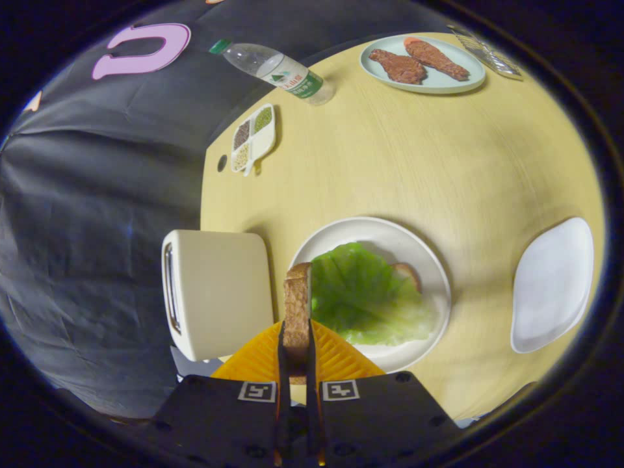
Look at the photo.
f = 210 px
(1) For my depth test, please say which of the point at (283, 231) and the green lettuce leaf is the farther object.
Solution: The point at (283, 231)
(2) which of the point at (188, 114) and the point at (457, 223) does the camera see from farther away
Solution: The point at (188, 114)
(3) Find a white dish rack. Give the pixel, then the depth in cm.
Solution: Not found
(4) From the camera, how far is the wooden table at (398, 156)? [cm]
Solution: 22.9 cm
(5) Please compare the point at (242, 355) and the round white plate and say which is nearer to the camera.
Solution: The point at (242, 355)
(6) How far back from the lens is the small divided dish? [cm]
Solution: 40.5 cm
